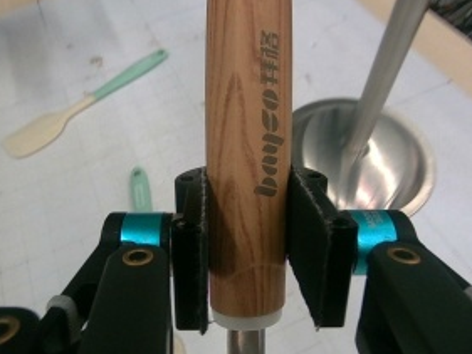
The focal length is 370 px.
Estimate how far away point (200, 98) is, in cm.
39.8
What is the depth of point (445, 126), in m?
0.352
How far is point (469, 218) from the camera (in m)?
0.300
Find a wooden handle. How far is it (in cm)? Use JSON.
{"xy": [247, 79], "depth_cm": 9.3}
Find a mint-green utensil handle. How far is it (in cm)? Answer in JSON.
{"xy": [152, 61], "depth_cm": 43.2}
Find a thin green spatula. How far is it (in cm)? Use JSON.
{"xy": [27, 140], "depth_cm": 38.6}
